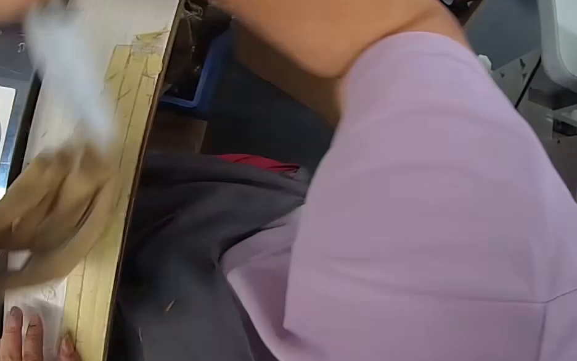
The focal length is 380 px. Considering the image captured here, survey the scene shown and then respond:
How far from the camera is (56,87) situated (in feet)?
0.934

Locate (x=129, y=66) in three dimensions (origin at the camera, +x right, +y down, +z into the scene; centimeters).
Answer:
(-13.4, -9.6, 29.3)

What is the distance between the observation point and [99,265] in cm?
29.1

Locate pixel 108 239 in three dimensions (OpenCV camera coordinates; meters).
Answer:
(-0.149, 0.053, 0.293)

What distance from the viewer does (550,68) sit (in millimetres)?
481

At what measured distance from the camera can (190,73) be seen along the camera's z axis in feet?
3.038

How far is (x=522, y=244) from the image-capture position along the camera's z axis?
0.113 metres

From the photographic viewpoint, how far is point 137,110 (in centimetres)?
29.4

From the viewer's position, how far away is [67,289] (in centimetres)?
28.8

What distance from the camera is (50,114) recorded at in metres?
0.283

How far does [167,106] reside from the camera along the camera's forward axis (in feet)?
3.217

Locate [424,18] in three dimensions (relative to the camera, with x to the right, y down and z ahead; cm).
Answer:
(9.0, -9.9, 21.5)
